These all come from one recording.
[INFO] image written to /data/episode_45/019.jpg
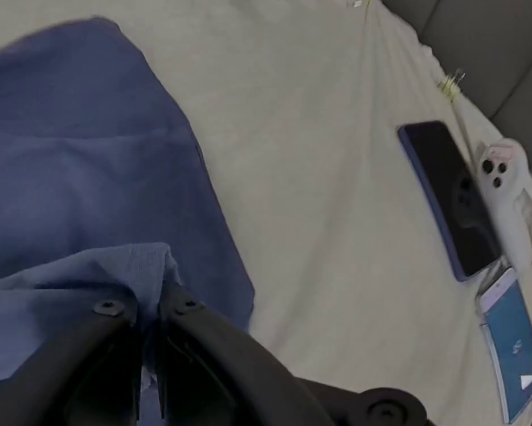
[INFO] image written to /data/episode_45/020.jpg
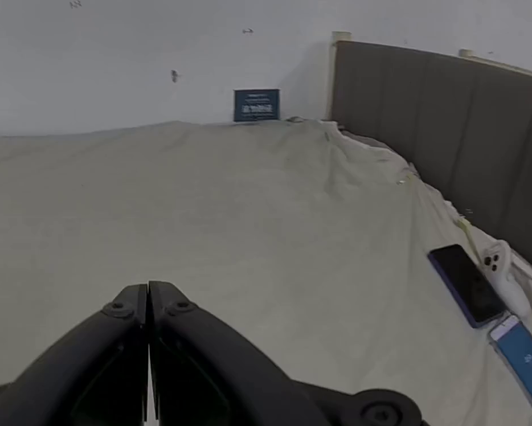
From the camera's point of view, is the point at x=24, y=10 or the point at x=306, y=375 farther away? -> The point at x=24, y=10
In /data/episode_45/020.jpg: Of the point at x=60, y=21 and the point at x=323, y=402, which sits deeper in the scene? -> The point at x=60, y=21
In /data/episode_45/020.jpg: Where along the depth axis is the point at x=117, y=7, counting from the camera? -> About 84.2 centimeters
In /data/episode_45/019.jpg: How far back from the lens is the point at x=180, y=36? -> About 30.9 centimeters
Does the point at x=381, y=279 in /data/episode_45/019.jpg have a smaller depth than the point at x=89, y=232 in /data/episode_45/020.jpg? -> Yes
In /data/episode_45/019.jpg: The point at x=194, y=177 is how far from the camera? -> About 23.7 centimeters
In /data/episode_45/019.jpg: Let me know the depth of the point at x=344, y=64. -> About 34.4 centimeters
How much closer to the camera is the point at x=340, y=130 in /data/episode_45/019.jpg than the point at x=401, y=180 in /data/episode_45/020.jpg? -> 44.2 centimeters
